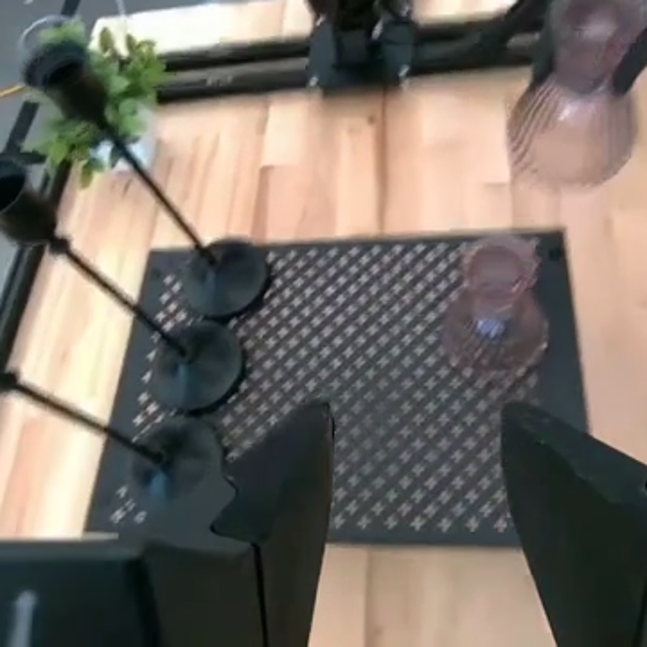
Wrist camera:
Horizontally, the black candle stick holder located at (225, 277) is offset from the gripper to the left.
The distance from the camera to the black candle stick holder located at (225, 277) is 421 millimeters.
